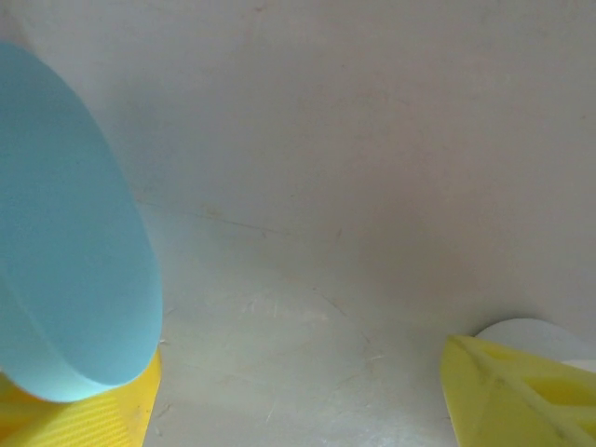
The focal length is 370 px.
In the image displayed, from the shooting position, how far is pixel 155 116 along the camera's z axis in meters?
0.09

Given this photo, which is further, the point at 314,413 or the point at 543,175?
the point at 314,413

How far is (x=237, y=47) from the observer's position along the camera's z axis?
85 mm

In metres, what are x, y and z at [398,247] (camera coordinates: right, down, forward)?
(0.029, 0.007, 0.104)

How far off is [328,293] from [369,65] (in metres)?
0.06

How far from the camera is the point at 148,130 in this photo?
3.54 inches

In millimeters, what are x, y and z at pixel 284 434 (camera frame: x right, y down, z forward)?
(-4, 72, 124)

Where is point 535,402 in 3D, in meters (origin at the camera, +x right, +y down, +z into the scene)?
(0.040, 0.030, 0.061)

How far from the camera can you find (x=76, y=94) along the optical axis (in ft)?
0.28

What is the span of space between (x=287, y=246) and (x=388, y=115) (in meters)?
0.04

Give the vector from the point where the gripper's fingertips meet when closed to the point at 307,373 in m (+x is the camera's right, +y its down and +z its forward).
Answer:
(0.002, 0.014, 0.023)

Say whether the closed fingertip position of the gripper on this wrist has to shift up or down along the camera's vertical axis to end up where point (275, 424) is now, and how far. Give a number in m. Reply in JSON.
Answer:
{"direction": "down", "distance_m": 0.034}

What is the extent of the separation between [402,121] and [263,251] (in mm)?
51

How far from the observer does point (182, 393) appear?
11.6 cm

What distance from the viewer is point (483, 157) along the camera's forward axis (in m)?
0.10

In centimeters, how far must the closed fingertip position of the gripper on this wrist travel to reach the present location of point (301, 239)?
3.0

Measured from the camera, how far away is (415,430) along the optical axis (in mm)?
128

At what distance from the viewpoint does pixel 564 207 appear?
0.341 feet

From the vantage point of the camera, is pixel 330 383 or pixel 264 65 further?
pixel 330 383

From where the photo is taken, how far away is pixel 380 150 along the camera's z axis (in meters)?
0.10

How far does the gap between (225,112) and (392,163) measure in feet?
0.15

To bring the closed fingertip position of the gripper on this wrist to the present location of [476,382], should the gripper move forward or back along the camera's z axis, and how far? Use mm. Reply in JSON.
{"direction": "back", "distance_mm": 17}

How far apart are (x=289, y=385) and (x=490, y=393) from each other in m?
0.06
